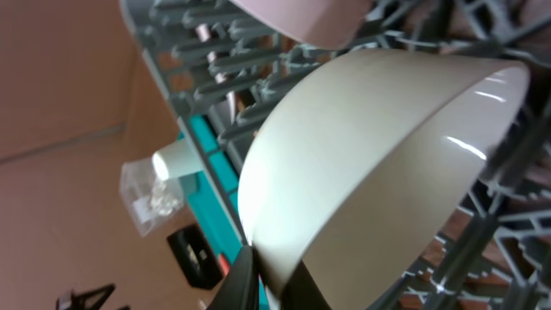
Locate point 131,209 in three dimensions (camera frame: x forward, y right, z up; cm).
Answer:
(98.2, -48.6, -18.4)

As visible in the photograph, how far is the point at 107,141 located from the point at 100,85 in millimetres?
381

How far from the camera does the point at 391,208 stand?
14.5 cm

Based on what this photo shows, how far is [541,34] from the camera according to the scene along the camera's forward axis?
15.7 centimetres

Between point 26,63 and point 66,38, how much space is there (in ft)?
0.322

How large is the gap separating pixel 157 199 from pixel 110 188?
0.332 metres

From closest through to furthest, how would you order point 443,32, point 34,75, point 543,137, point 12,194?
point 543,137, point 443,32, point 34,75, point 12,194

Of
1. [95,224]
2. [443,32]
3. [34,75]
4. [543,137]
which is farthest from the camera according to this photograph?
[95,224]

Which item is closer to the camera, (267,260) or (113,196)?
(267,260)

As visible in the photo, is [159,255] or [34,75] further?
[159,255]

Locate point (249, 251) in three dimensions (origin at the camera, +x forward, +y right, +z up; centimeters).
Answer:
(8.5, -0.8, -2.8)

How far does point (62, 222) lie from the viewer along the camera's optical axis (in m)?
0.933

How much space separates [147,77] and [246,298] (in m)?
0.750

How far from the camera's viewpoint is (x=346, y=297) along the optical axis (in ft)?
0.429

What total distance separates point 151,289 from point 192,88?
0.954 m

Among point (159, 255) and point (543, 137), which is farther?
point (159, 255)

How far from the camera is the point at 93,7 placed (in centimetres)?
55.1

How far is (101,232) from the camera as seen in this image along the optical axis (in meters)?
0.997

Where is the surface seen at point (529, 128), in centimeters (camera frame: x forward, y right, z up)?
(17.2, 14.7, 1.5)

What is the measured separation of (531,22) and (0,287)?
1.196 meters

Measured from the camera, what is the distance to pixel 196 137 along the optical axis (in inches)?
13.76

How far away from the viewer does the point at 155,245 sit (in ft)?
3.617

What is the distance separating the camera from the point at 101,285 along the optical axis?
37.61 inches
